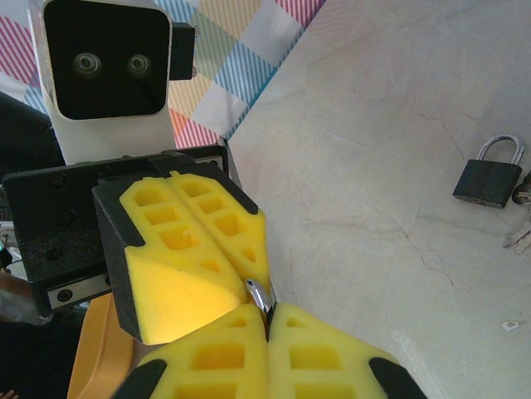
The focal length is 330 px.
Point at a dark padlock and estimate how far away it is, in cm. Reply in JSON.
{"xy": [487, 182], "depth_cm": 21.2}
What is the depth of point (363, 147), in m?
0.33
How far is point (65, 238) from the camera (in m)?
0.13
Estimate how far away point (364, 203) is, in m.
0.30
